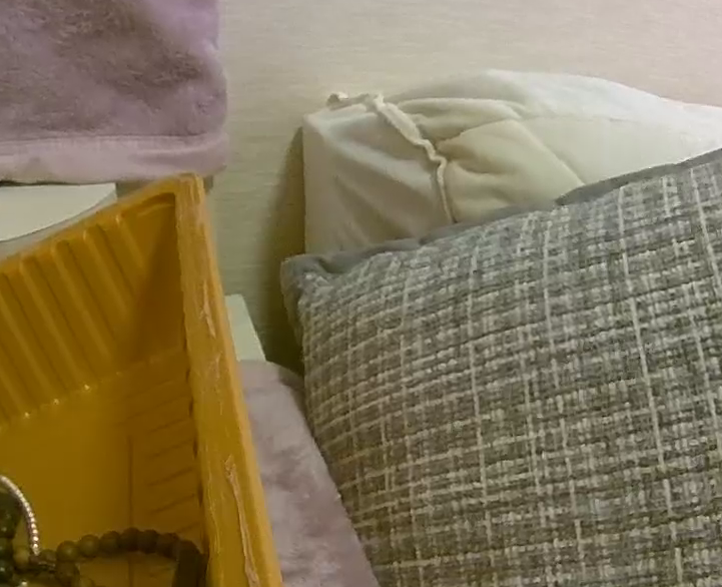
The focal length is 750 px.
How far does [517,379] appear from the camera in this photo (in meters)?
0.25

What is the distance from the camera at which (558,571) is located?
0.22 meters

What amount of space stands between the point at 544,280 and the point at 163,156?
21.0 cm

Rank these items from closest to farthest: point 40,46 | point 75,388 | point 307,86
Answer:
point 75,388 → point 40,46 → point 307,86

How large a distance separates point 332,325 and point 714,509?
188mm

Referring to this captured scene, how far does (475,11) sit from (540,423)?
0.30m

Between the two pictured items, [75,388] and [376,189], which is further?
[376,189]

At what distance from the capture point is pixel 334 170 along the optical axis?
15.91 inches

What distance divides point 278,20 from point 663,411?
30.6 centimetres

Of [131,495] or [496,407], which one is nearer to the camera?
[131,495]

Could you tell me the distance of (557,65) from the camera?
1.570 ft

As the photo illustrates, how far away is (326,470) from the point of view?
314mm

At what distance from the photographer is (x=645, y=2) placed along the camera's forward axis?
1.559 ft

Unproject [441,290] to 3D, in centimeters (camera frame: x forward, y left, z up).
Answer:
(29.6, -3.2, 0.1)

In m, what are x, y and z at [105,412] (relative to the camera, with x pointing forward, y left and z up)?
(0.272, 0.097, -0.045)

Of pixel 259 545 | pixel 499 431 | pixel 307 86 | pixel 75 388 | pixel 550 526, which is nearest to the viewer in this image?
pixel 259 545

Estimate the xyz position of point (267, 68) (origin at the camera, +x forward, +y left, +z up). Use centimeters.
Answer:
(42.4, 5.1, 13.2)

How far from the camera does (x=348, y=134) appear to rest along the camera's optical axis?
395 millimetres

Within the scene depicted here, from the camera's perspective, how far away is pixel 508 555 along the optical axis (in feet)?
0.75

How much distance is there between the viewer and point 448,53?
0.45 meters

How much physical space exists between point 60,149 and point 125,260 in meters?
0.12

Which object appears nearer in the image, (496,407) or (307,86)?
(496,407)

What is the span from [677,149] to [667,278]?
14.1cm
